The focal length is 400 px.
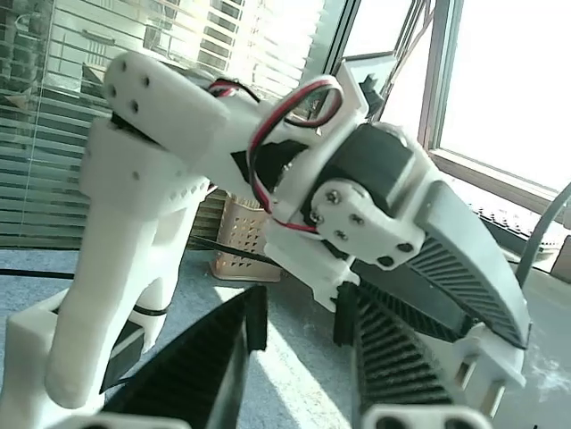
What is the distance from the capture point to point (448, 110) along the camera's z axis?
92.2 cm

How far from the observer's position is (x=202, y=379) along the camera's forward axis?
8.4 centimetres

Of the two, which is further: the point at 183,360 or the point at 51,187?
the point at 51,187

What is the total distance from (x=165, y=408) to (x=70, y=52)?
0.867 metres

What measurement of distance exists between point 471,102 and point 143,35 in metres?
0.694

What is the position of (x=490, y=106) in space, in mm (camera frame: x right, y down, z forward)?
(404, -223, 835)

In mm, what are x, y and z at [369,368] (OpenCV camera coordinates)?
(17, 34, 89)

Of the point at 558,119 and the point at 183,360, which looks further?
the point at 558,119

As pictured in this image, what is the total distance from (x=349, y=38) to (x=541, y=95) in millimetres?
454

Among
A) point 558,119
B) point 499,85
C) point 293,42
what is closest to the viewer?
point 558,119

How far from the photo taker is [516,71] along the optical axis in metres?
0.766

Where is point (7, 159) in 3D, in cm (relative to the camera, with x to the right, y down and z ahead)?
(-57.4, -11.0, 80.3)

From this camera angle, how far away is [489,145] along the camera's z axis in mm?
864

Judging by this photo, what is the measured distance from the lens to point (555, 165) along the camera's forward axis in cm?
76.5

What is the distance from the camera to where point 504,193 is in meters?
0.793

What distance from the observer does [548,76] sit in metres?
0.722

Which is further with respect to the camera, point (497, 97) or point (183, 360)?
point (497, 97)

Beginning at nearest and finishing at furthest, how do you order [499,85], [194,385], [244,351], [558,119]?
[194,385]
[244,351]
[558,119]
[499,85]

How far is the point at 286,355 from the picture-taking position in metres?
0.590

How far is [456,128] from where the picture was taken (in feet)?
3.026

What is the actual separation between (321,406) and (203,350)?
491 millimetres

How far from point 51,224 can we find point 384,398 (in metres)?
0.987

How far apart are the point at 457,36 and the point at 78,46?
2.461 ft
